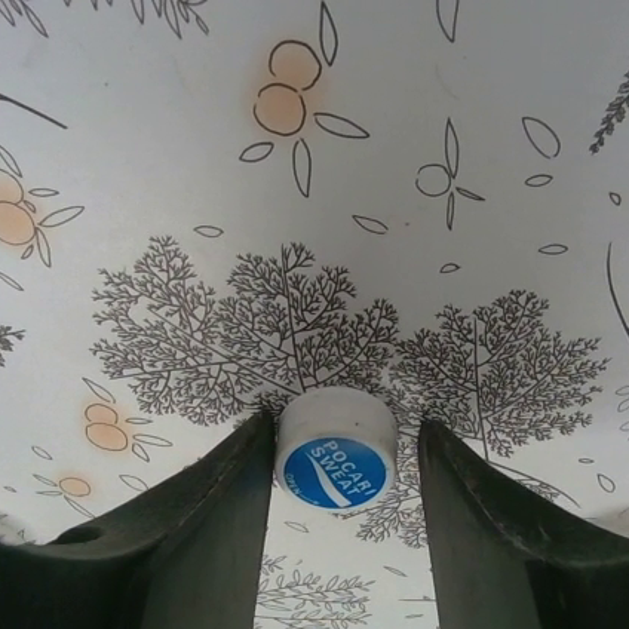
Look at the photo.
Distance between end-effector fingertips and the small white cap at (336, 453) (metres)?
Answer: My estimate: 0.016 metres.
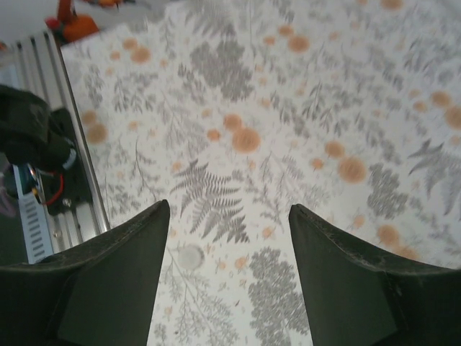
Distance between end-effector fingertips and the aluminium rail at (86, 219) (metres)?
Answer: My estimate: 0.386 metres.
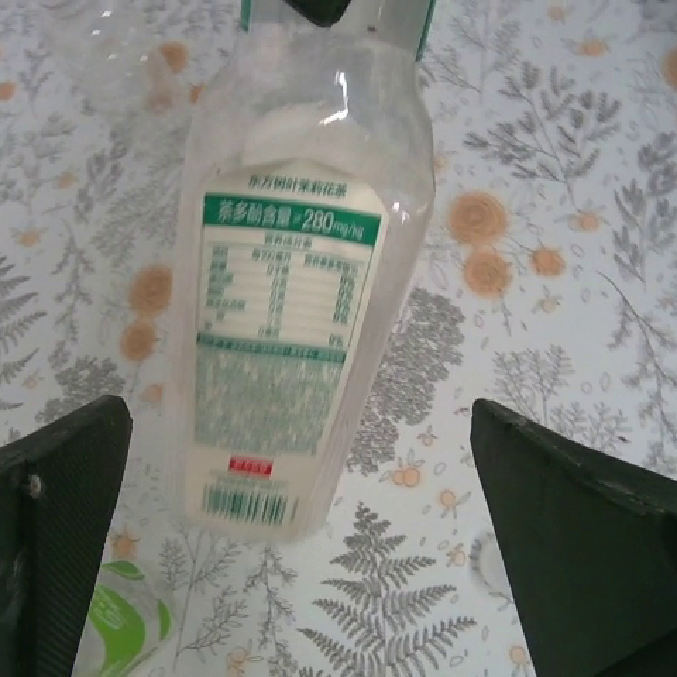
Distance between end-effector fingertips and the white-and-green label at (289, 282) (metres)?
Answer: My estimate: 0.039 metres.
